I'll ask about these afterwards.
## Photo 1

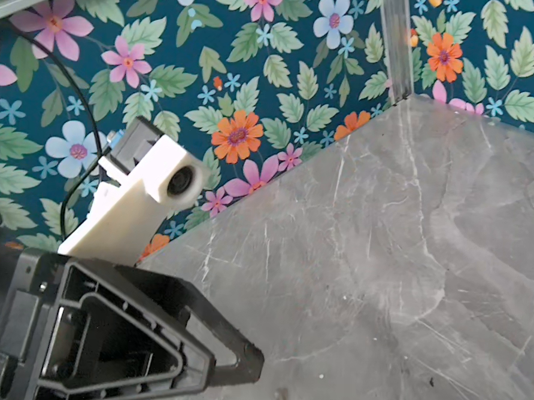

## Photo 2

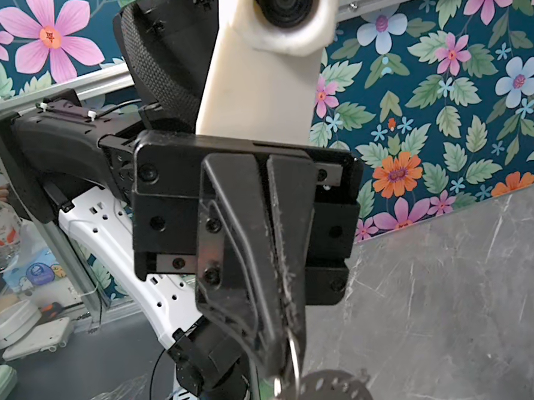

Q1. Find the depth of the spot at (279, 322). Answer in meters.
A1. It's 0.108 meters away.

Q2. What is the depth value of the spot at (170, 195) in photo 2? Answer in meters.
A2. It's roughly 0.165 meters from the lens.

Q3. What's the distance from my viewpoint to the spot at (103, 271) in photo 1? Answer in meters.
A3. Depth: 0.187 meters.

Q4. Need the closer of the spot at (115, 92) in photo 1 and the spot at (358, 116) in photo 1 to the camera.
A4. Looks like the spot at (115, 92) in photo 1.

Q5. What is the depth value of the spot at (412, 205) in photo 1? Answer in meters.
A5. The spot at (412, 205) in photo 1 sits about 0.593 meters away.

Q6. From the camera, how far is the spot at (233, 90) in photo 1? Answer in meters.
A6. Maybe 0.746 meters.

